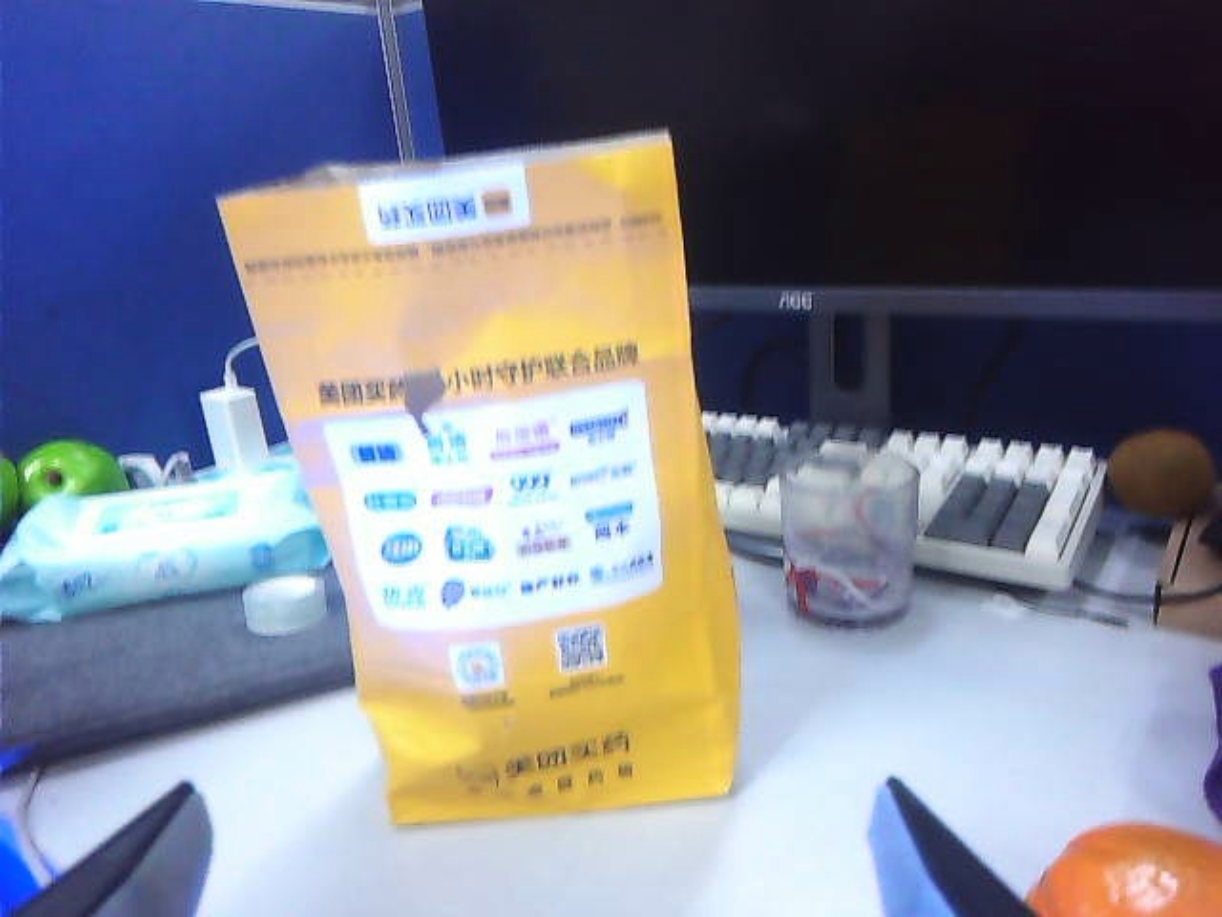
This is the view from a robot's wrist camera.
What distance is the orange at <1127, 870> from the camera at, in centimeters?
24.4cm or so.

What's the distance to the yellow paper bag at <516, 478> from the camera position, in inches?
About 12.2in.

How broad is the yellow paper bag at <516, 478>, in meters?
My estimate is 0.146m.

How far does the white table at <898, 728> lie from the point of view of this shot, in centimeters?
Roughly 42.3cm from the viewpoint.

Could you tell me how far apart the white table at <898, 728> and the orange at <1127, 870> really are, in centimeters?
Close to 17.9cm.

